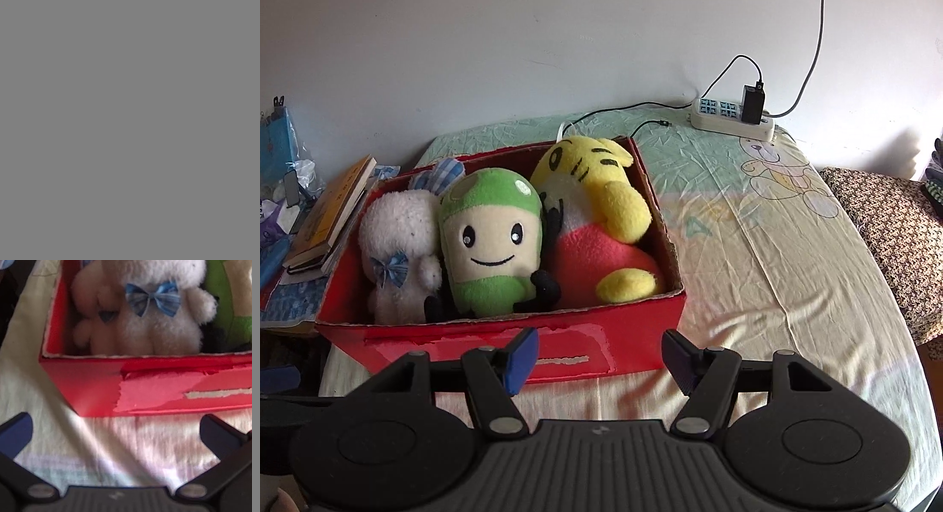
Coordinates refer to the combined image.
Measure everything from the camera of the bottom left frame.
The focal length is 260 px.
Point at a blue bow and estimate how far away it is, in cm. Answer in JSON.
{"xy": [167, 300], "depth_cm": 18.6}
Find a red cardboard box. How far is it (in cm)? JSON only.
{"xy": [180, 386], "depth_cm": 20.2}
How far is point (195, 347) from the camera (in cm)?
18.7
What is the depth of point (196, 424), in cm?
26.7
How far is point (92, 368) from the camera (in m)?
0.181
